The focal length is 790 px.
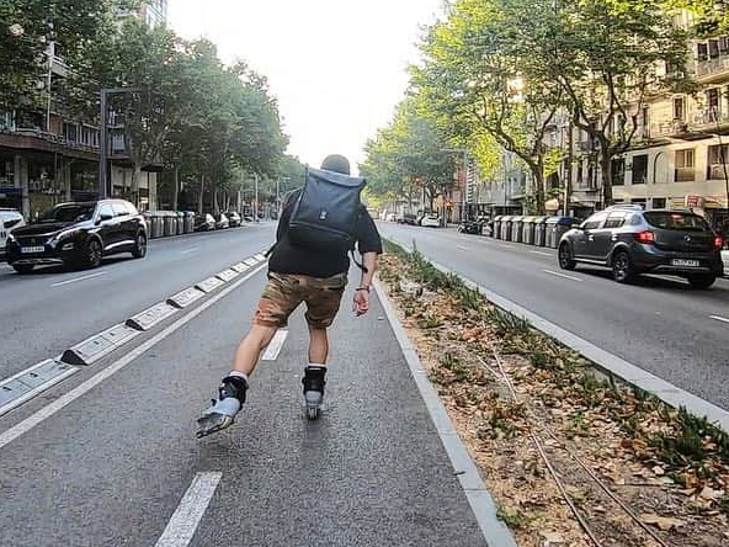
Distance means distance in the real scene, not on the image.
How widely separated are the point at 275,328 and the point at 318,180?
1.05m

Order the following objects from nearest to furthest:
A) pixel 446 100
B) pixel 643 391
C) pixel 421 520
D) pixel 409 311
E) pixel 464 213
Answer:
pixel 421 520 < pixel 643 391 < pixel 409 311 < pixel 446 100 < pixel 464 213

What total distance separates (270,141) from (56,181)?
1739 centimetres

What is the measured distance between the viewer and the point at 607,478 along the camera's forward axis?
4.74m

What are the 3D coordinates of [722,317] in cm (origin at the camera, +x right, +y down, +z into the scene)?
(547, 69, 1265)

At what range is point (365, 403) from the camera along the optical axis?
6295 millimetres

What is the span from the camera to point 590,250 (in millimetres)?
20435

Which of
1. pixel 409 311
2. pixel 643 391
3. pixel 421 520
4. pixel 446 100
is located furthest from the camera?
pixel 446 100

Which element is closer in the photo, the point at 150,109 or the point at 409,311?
the point at 409,311

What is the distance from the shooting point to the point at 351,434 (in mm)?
5389

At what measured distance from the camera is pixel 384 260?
69.1ft

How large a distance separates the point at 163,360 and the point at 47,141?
3740 cm

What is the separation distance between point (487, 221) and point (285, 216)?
5978 cm

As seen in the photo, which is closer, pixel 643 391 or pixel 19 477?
pixel 19 477

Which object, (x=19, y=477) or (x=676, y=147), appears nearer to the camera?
(x=19, y=477)

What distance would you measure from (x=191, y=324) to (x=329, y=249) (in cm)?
563

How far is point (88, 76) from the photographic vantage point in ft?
136

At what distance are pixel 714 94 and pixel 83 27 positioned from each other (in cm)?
3137

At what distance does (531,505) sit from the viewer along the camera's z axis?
13.7 ft

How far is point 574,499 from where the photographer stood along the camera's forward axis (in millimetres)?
4302

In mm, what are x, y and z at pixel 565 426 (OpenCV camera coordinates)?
(1429, 1102, 5755)

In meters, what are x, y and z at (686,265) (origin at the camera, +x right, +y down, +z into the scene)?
(6.82, -0.15, 17.52)

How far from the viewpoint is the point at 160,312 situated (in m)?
11.2
